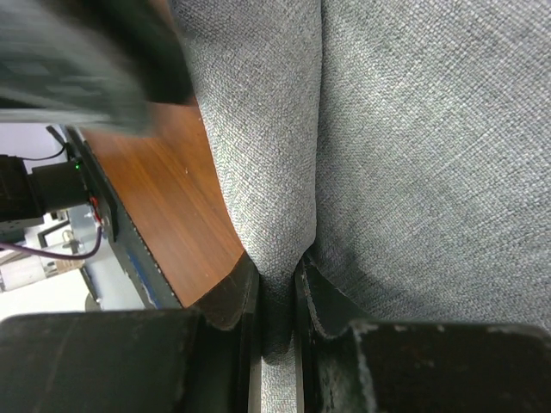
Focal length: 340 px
Is pixel (439,233) at less than 16 centimeters from the camera? Answer yes or no. -> Yes
Give me the range from the camera to pixel (485,36). -> 7.7 centimeters
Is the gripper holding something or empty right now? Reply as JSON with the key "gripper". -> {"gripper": "holding something"}
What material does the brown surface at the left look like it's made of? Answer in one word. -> Wood
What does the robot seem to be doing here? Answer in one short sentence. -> It seems to be pinching and handling a piece of grey fabric.
How far is the spot at (413,155) from where the picture was taken? -> 9.8 centimeters
The spot at (413,155) and pixel (228,166): distance? -> 5.8 centimeters
